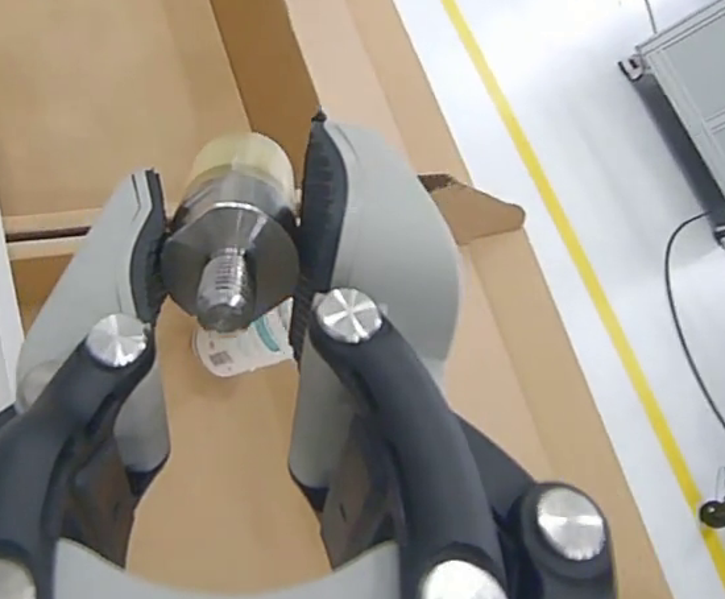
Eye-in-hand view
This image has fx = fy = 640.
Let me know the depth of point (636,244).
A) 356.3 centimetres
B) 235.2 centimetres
B
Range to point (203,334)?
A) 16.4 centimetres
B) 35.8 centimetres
B
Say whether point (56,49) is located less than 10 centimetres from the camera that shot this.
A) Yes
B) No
B
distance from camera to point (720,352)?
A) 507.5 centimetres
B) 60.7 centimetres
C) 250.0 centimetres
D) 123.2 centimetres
C
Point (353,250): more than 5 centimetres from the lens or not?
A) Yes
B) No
A
